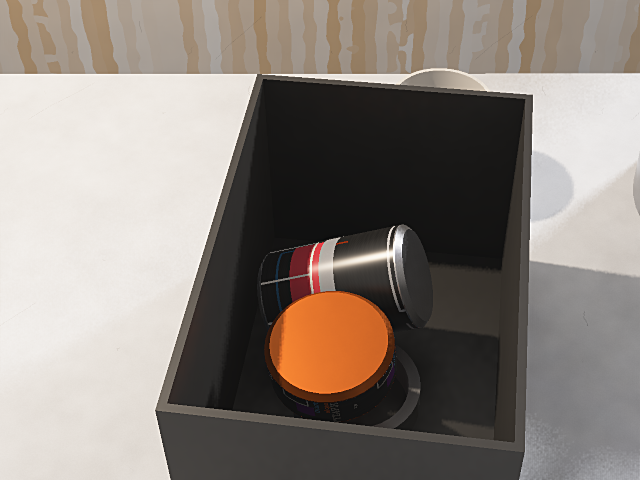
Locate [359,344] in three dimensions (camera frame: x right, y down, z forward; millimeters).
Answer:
(25, 67, 705)

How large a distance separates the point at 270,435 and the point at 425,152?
30.5 centimetres

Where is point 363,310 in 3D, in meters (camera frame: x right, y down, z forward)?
(0.029, 0.046, 0.720)

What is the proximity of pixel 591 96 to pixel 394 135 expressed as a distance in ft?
1.01

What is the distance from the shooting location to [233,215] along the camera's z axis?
738mm

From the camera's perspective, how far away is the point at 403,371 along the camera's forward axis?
2.620 ft

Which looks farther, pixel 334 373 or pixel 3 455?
pixel 3 455

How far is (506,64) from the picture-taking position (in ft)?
4.69

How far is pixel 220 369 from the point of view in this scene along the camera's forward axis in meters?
0.74

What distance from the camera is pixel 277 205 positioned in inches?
35.14

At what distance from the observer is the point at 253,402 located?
805 mm

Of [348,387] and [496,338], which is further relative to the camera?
[496,338]

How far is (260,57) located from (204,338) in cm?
80.5

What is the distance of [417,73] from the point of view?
929 millimetres

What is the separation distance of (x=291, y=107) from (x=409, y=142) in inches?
3.63

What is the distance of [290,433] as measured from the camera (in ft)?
1.96

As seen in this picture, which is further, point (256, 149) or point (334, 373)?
point (256, 149)
